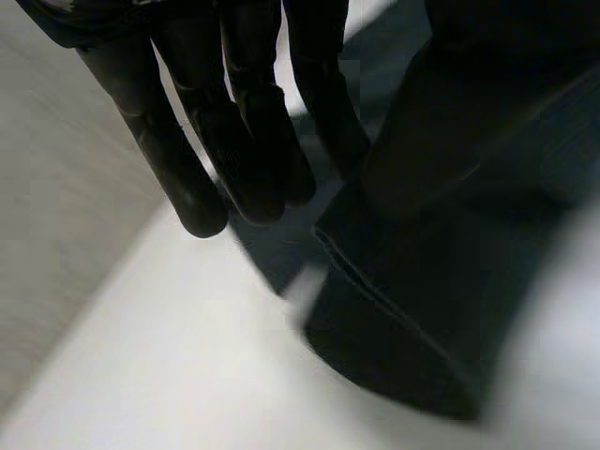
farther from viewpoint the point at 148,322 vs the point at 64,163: the point at 64,163
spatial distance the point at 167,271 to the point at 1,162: 12.6 inches
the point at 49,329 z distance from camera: 25.3 inches
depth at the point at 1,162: 23.0 inches
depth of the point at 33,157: 24.0 inches
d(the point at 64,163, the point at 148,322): 13.0 inches
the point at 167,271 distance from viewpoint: 22.7 inches
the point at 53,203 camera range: 24.9 inches
